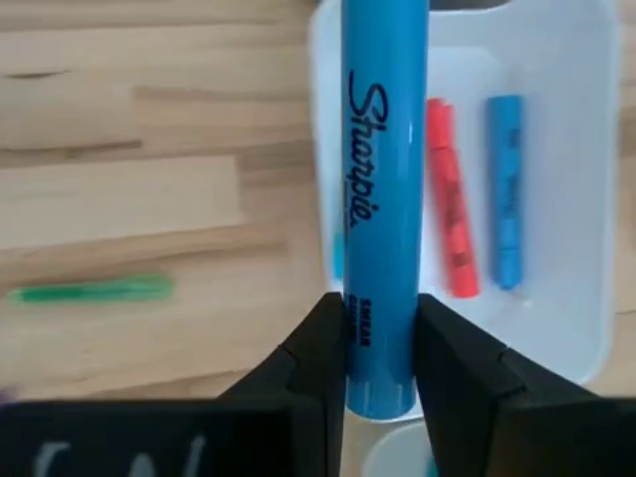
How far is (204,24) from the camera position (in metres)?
0.239

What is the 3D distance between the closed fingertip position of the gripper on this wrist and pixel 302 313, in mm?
169

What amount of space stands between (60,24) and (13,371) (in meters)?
0.197

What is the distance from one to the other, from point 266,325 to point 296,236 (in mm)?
59

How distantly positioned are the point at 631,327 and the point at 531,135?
0.549ft

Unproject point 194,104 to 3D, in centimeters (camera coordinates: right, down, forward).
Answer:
(-6.9, -7.6, 24.6)

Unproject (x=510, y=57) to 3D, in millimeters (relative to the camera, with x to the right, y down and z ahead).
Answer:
(115, -107, 248)

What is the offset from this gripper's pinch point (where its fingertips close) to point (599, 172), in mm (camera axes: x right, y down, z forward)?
(122, -52, 93)

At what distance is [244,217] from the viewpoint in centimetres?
26.0

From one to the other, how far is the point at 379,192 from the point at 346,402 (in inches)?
1.77

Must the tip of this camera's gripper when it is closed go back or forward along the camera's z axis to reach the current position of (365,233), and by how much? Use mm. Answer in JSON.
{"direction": "back", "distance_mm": 26}

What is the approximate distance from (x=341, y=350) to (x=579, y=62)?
8.28 inches

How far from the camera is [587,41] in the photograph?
197mm

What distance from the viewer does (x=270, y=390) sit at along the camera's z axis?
6.0 cm

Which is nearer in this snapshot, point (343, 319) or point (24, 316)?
point (343, 319)

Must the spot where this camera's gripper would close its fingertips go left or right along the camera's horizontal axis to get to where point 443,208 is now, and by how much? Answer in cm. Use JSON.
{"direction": "right", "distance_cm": 5.9}

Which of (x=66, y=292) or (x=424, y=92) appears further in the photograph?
(x=66, y=292)

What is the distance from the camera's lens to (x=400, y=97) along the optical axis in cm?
7.6

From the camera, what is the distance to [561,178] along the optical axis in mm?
230

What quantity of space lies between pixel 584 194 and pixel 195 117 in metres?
0.214

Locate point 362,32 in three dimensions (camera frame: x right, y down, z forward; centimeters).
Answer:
(0.8, -3.6, 7.5)

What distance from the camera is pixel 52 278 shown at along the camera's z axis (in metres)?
0.253

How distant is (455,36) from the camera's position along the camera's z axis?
244 millimetres

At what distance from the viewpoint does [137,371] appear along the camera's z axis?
0.268 m
